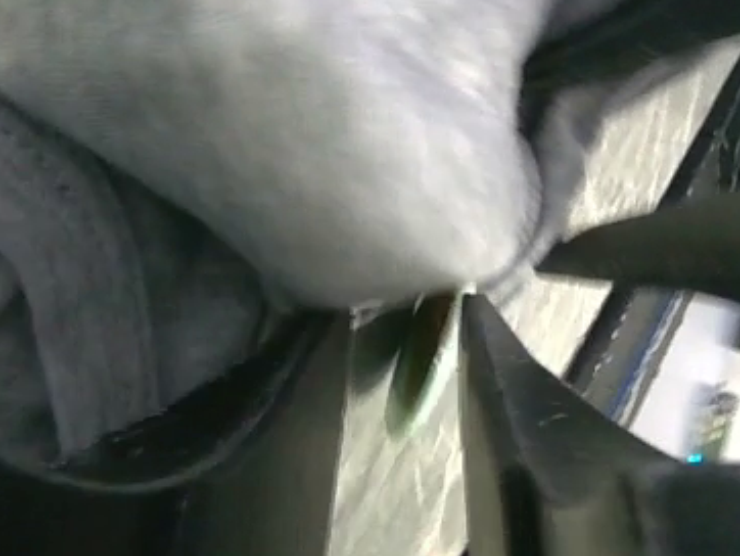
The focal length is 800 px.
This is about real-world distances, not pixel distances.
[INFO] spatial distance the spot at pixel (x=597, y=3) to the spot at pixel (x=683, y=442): 27.7 in.
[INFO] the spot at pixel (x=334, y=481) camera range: 5.3 in.
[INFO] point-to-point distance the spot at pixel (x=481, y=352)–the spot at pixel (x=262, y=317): 1.7 in.
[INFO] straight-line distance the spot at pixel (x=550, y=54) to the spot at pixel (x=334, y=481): 3.4 in.
